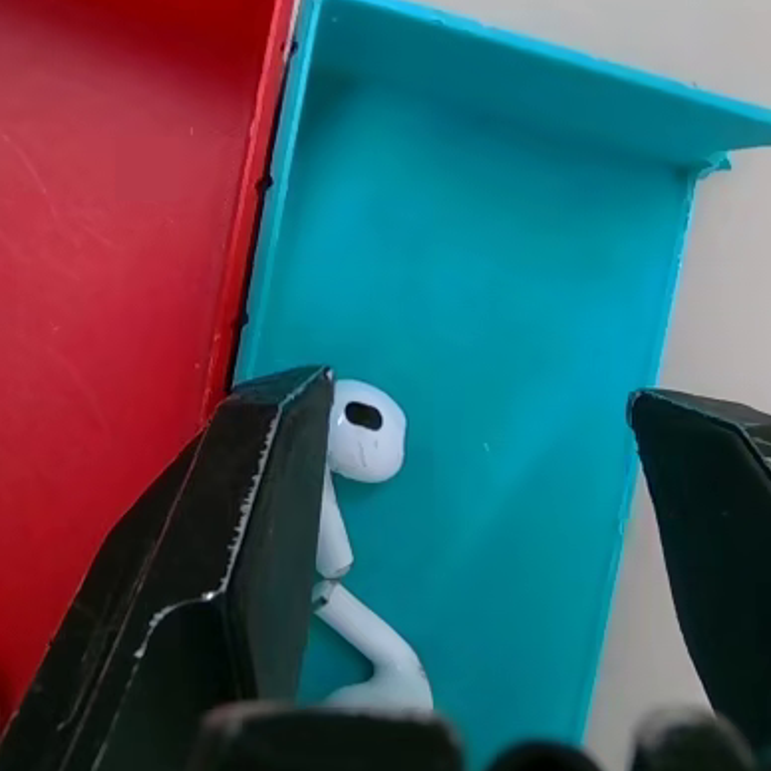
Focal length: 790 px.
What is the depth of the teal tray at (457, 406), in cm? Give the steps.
True span ≈ 8.8 cm
Edge pixels: (391, 627), (565, 50)
Span in pixels = √((565 - 391)² + (627 - 50)²) = 603 px
Depth = focal length · true span / span in pixels = 790 · 8.8 / 603 = 11.5 cm
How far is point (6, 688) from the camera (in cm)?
11.2
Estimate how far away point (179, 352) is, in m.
0.11
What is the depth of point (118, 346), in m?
0.11
